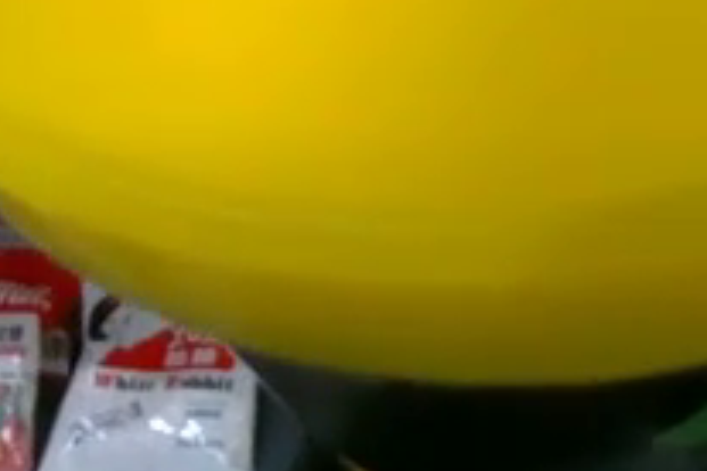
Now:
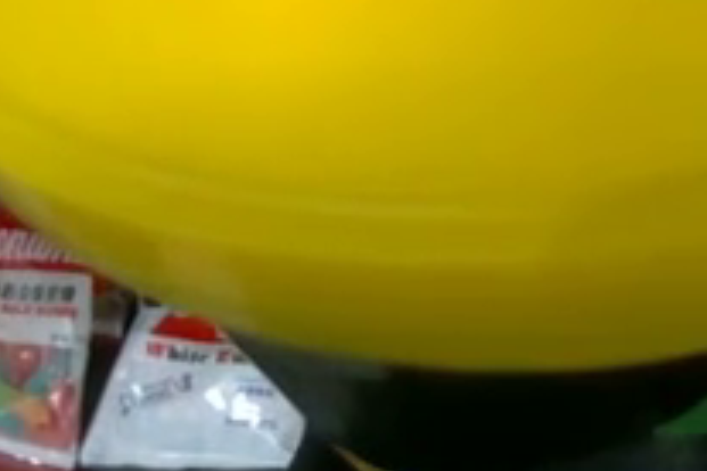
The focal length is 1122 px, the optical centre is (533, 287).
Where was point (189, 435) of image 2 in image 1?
[141, 460]
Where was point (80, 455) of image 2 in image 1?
out of view
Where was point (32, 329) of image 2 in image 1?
out of view
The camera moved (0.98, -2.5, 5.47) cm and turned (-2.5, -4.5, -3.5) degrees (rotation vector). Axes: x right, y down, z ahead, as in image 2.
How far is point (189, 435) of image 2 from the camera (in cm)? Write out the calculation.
Same point in image 1: (141, 460)
Lens distortion: small
With the camera's turn undone = (141, 460) rotated by (2.5, 4.5, 3.5) degrees = (231, 386)
Parallax in y = 386 - 435 = -49 px
Pixels from centre = 386 - 287 = 99 px
Depth = (focal length · move down - pixels from centre · move ahead) / parallax = (1122 · (-2.5) - 99 · 5.47) / (-49) = (-2805 - 541.53) / (-49) = -3346.53 / (-49) = 68.3 cm
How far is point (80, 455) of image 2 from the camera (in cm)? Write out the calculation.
Same point in image 1: out of view, so can't triangulate
Depth ≈ 67.7 cm
